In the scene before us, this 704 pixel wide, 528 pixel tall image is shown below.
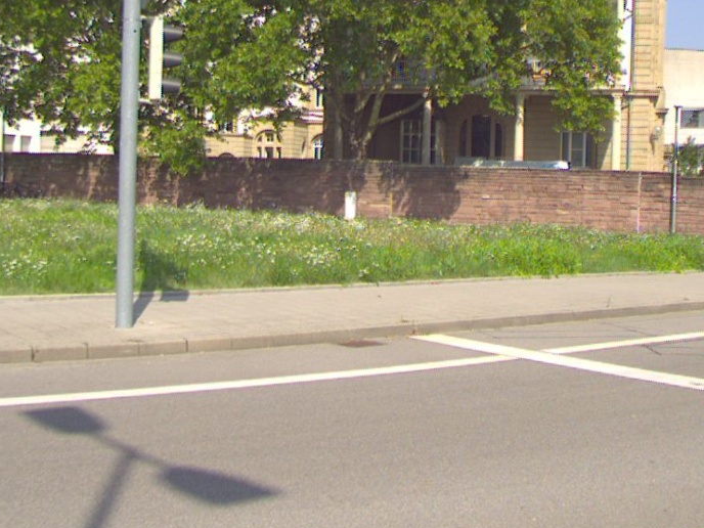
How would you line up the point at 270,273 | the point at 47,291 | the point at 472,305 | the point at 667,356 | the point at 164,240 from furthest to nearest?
the point at 164,240, the point at 270,273, the point at 472,305, the point at 47,291, the point at 667,356

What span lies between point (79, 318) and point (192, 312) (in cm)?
139

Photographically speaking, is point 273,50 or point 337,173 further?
point 337,173

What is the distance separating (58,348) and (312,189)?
3122 cm

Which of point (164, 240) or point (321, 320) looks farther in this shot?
point (164, 240)

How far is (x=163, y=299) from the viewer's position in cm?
1252

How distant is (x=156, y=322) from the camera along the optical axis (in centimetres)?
1076

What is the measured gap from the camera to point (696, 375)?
30.8 feet

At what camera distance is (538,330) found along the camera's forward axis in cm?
1232

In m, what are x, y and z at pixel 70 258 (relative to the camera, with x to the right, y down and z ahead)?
(-4.01, -0.08, 14.30)

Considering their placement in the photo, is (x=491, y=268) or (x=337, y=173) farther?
(x=337, y=173)

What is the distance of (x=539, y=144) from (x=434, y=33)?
17594mm

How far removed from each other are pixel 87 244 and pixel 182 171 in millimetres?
23635

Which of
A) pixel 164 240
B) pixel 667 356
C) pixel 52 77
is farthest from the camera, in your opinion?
pixel 52 77

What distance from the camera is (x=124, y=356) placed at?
9.35 m

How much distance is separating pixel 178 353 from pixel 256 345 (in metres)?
1.04

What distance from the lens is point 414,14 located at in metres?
34.2

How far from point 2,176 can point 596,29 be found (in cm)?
2686

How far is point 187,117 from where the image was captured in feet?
140

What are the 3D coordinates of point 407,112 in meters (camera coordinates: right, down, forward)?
(2.73, -7.17, 49.57)

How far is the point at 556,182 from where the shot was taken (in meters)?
37.7

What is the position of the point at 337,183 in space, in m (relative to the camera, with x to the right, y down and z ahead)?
(-0.61, -3.08, 40.09)

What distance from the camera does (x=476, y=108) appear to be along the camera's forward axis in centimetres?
5127
